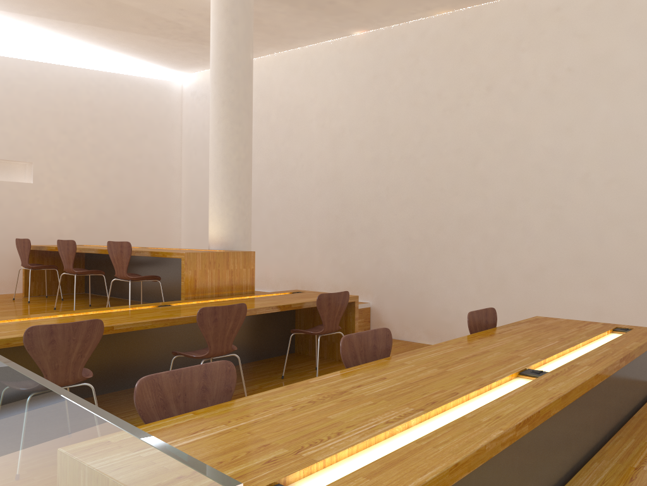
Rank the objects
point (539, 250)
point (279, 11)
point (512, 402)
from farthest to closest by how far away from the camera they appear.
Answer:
point (279, 11) → point (539, 250) → point (512, 402)

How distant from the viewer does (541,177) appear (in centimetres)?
516

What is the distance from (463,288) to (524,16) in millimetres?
2657

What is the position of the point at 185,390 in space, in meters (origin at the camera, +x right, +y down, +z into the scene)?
(-0.45, 0.48, 1.81)

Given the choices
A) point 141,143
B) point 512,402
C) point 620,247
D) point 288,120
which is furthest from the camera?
point 141,143

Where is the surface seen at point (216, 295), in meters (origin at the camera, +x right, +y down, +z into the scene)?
(-0.91, 0.45, 4.75)

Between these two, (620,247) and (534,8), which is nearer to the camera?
(620,247)

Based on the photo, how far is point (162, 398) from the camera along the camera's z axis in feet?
5.69

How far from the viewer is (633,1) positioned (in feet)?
15.3

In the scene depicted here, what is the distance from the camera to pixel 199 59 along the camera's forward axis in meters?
7.84

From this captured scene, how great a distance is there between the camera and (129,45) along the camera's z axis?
7330 mm

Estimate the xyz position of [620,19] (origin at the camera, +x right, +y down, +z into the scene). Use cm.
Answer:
(251, -188, 472)

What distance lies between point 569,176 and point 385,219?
201 centimetres

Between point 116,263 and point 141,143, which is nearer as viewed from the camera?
point 116,263

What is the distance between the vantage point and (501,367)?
7.40 ft

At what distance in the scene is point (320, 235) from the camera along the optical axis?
691 centimetres

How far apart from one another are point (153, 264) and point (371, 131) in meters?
2.84

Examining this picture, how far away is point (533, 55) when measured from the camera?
5.20 m

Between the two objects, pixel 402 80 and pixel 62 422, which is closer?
pixel 62 422

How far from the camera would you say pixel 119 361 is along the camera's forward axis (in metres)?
4.02

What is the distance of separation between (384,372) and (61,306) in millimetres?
4650

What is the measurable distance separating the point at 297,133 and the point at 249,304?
3.49m

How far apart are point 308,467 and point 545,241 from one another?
4.42m
